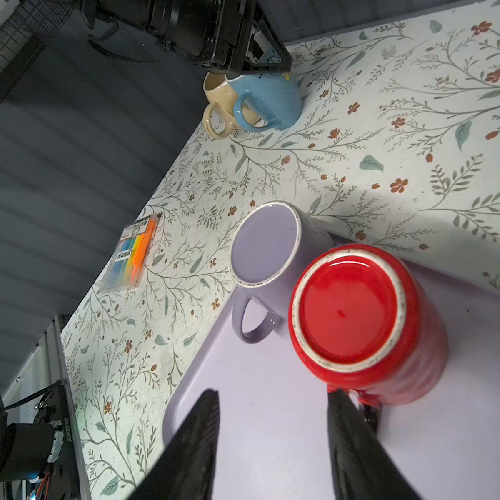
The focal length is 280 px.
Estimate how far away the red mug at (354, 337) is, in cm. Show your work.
Actual size ~ 7.6 cm
Edge pixels: (309, 368), (423, 290)
Size in pixels = sqrt((423 - 309)**2 + (368 - 290)**2) = 138 px
Distance from the camera = focal length * actual size / size in pixels = 280 * 7.6 / 138 = 15.4 cm
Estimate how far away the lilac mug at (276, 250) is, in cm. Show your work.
Actual size ~ 10.6 cm
Edge pixels: (232, 320), (302, 211)
Size in pixels = sqrt((302 - 232)**2 + (320 - 211)**2) = 130 px
Distance from the camera = focal length * actual size / size in pixels = 280 * 10.6 / 130 = 22.8 cm
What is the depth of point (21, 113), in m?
0.50
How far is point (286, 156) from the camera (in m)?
0.41
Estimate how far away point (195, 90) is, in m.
0.69
